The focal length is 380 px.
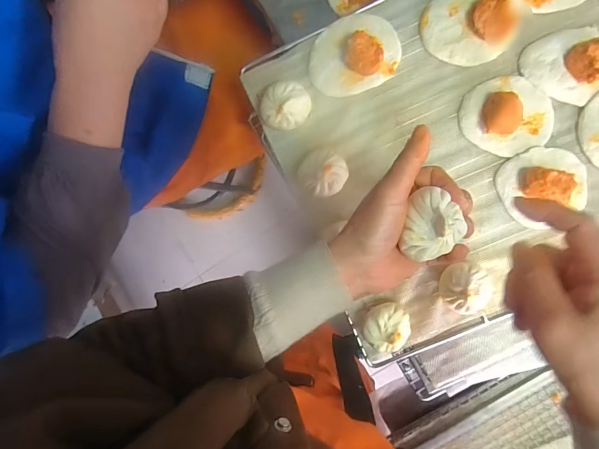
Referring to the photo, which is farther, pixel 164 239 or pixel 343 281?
pixel 164 239

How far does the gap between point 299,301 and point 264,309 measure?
1.02 inches

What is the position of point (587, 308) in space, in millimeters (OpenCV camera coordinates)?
(172, 50, 225)

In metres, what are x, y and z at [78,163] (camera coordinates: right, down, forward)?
(-0.190, -0.053, 0.335)

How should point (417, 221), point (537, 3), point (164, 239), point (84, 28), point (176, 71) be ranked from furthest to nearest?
point (164, 239), point (176, 71), point (537, 3), point (84, 28), point (417, 221)

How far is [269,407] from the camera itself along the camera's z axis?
23.6 centimetres

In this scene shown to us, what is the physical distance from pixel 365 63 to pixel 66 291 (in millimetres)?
367

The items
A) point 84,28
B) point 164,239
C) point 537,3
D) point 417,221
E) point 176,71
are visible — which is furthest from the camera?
point 164,239

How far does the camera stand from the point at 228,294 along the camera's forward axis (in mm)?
286

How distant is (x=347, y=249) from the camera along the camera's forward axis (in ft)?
0.93

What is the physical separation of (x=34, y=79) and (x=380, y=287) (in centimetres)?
36.0

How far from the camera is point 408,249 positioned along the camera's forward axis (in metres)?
0.29

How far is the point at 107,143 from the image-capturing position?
353 millimetres

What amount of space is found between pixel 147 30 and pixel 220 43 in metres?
0.30

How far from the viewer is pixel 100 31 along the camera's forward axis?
331mm

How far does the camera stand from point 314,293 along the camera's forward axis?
28.6 cm

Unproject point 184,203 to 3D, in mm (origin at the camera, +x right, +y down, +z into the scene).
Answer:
(-331, -60, 1113)

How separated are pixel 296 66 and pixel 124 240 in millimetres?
969

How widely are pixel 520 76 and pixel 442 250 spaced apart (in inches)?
10.13

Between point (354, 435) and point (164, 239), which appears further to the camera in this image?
point (164, 239)

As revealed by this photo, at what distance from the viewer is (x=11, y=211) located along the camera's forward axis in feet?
1.08

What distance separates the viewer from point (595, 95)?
40.2cm
